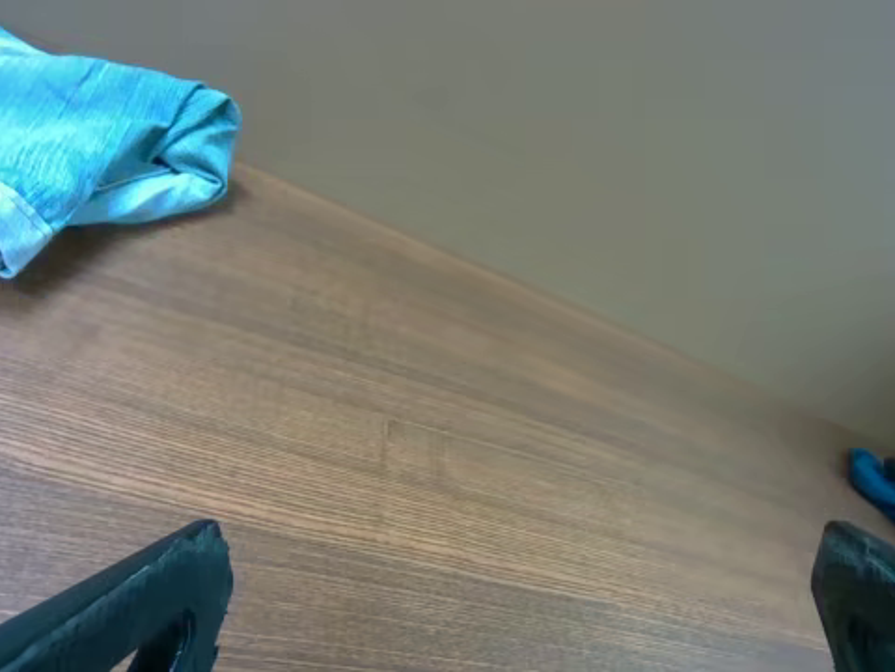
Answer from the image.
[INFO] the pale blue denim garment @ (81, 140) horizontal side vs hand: left
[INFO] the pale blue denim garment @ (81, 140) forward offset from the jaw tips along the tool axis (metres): 0.29
